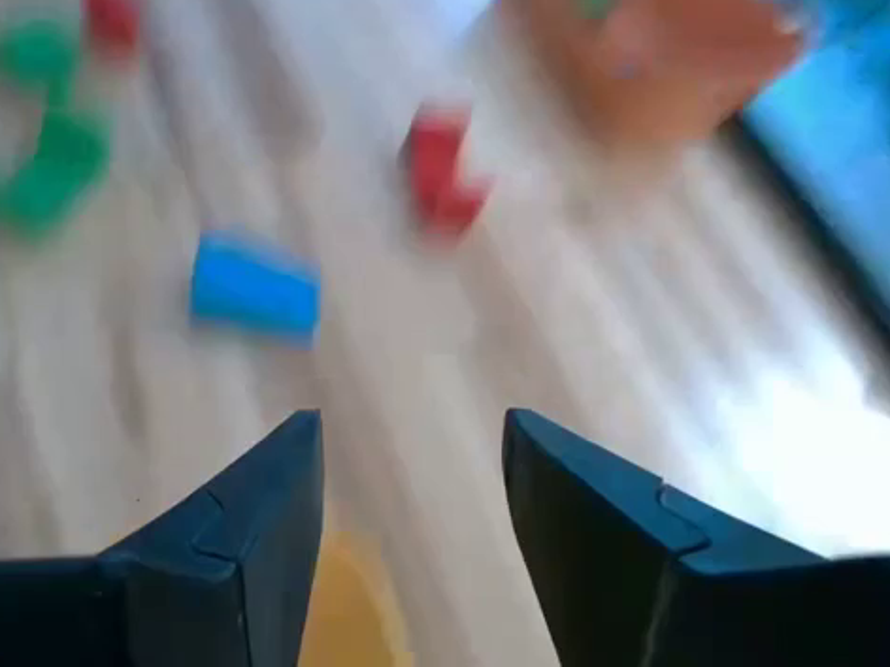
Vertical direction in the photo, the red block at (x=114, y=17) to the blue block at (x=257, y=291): down.
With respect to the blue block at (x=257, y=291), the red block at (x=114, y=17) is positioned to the left in the frame.
